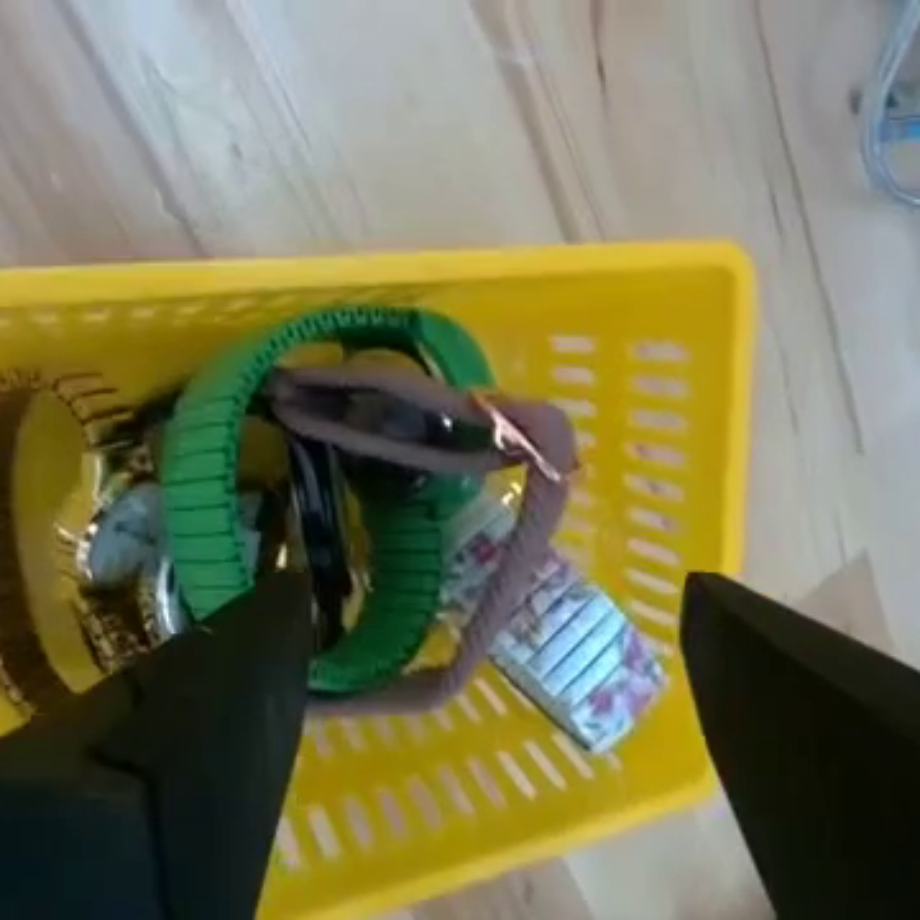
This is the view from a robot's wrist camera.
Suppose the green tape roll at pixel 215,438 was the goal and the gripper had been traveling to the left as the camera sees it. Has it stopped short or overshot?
Stopped short
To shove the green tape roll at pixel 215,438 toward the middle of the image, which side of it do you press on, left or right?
Left
